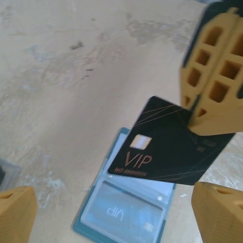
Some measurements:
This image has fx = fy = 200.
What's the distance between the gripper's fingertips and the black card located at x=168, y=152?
~2.0 in

